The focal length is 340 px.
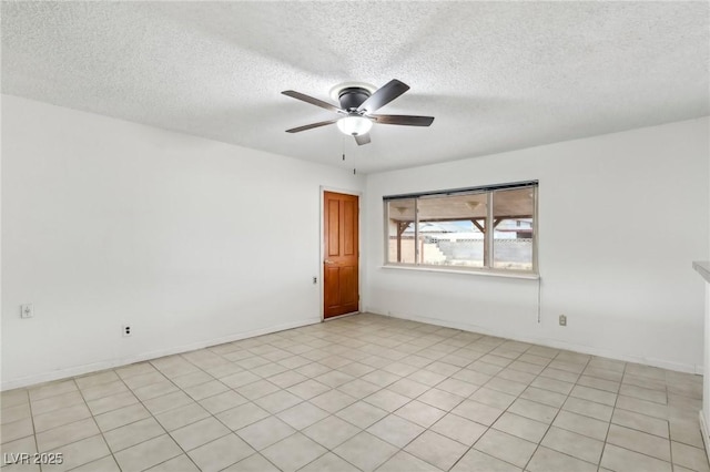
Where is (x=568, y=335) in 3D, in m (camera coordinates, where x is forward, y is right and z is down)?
(3.98, 2.48, 1.15)

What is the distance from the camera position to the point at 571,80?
2.47 metres

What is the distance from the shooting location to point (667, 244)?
3.41 m

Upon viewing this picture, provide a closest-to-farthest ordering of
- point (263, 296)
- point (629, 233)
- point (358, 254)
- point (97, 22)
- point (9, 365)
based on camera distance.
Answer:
point (97, 22)
point (9, 365)
point (629, 233)
point (263, 296)
point (358, 254)

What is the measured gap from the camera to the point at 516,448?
2.13 metres

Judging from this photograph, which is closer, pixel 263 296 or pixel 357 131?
pixel 357 131

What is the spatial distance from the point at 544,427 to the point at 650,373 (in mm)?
1768

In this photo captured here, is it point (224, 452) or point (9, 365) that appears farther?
point (9, 365)

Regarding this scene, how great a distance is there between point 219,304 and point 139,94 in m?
2.42

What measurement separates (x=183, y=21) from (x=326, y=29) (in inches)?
30.4

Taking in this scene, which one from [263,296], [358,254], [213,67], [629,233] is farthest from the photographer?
[358,254]

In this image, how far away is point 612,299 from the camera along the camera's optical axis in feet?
12.1

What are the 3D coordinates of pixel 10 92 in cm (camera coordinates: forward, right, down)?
(280, -282, -117)

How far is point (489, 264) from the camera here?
4.75 m

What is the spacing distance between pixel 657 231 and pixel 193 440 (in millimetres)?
4487

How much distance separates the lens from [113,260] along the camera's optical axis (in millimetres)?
3393

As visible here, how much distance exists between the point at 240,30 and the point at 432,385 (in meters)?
3.03

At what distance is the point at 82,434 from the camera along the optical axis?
2264 mm

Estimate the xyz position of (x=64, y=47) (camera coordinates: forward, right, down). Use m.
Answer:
(2.11, -1.79, -1.16)

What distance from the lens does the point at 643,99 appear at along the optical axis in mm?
2789

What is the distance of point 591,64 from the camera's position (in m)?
2.25

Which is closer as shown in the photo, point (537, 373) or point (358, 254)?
point (537, 373)

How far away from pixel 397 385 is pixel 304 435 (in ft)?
3.48
